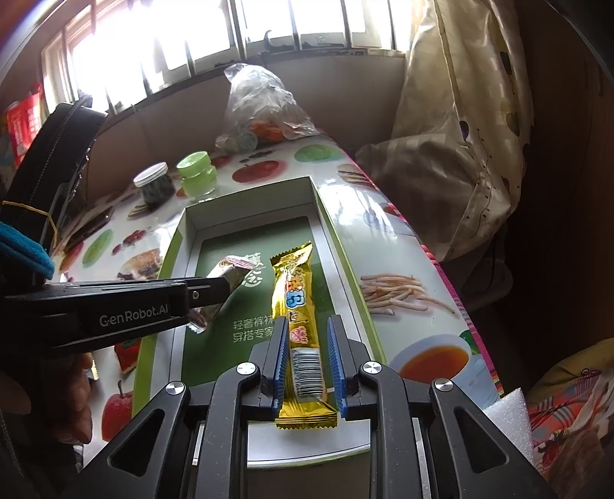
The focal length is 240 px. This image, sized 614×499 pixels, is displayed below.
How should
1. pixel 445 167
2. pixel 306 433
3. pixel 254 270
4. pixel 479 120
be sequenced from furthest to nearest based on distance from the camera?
pixel 445 167 → pixel 479 120 → pixel 254 270 → pixel 306 433

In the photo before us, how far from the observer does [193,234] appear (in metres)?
0.249

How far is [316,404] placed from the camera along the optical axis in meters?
0.102

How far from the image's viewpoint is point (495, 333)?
508 millimetres

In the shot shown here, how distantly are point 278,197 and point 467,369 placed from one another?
0.783 feet

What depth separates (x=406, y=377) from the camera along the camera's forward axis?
4.78 inches

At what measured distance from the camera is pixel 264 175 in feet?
1.159

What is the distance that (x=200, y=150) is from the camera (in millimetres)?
552

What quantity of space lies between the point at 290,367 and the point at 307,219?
164 mm

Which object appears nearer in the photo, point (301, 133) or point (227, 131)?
point (301, 133)

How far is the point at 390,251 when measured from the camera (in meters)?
0.197

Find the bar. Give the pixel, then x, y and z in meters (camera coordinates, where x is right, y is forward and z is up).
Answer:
[297,307], at (-0.005, 0.140, -0.028)

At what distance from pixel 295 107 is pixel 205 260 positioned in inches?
13.63

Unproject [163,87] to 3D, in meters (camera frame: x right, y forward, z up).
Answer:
(-0.395, 0.429, 0.482)

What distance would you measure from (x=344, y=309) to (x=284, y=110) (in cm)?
38.8

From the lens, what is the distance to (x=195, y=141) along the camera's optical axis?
534mm

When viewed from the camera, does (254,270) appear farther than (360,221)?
No

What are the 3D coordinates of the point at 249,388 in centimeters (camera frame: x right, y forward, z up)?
(-2.0, 7.2, -4.4)
